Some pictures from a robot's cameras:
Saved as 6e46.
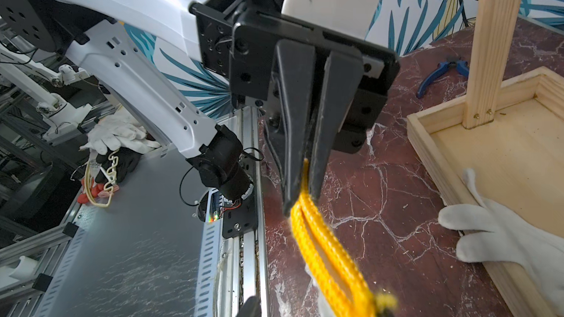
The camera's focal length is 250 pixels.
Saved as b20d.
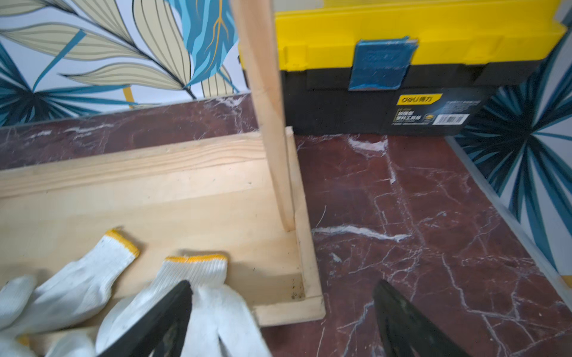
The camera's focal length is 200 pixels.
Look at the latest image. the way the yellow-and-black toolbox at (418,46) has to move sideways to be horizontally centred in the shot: left.
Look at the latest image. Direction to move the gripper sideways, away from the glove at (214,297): right.
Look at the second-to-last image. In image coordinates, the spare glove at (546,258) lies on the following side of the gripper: right.
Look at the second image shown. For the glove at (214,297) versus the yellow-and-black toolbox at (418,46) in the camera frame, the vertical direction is down.
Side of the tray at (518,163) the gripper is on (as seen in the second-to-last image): left
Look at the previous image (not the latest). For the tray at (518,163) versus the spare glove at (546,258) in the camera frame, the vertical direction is up.
